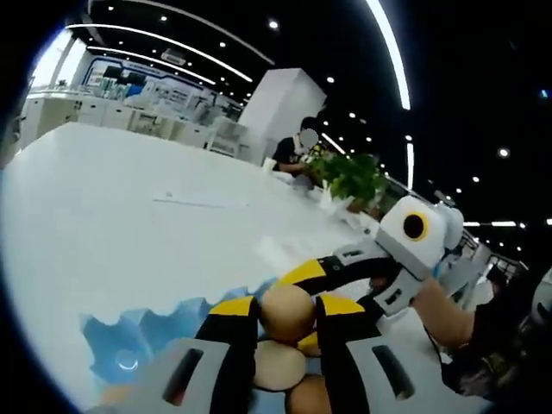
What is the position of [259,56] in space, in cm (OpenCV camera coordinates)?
(-53.1, -347.5, 299.2)

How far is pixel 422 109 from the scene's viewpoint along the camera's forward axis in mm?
2107

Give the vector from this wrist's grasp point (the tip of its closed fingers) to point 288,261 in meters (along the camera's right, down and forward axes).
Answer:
(0.010, 0.020, 0.126)

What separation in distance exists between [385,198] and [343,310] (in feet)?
21.369

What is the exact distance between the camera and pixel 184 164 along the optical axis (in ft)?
1.695

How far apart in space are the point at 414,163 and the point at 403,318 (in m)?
5.581

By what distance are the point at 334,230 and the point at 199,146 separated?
2.415 m

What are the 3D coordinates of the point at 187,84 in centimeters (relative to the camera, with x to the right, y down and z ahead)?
(-313.4, -419.3, 433.9)

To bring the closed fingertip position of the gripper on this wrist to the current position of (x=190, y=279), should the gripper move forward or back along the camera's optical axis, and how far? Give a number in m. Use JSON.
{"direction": "forward", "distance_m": 0.050}

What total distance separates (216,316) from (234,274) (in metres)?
0.144

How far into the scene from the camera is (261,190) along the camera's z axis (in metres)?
0.659

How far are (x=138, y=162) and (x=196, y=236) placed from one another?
12.47 inches

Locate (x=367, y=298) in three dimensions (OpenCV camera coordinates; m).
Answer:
(0.071, 0.073, 0.129)

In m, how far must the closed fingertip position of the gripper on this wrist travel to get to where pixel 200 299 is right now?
0.067

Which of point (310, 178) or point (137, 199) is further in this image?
point (310, 178)

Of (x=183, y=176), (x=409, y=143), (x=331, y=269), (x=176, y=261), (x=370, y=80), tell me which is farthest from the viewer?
(x=409, y=143)

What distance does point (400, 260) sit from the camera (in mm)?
154

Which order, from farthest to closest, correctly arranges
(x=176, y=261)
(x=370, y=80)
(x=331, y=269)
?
(x=370, y=80), (x=176, y=261), (x=331, y=269)

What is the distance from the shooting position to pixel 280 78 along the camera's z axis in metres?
2.987

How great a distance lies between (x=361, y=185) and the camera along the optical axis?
2.343ft

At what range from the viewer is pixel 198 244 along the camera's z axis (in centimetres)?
23.6

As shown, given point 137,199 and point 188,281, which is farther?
point 137,199

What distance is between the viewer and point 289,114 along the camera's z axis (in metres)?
3.157

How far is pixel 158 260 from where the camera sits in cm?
17.0

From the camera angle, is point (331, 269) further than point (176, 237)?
No

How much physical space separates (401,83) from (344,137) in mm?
3601

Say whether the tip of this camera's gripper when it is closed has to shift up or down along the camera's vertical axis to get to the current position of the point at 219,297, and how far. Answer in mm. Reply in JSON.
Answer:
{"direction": "down", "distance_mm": 42}
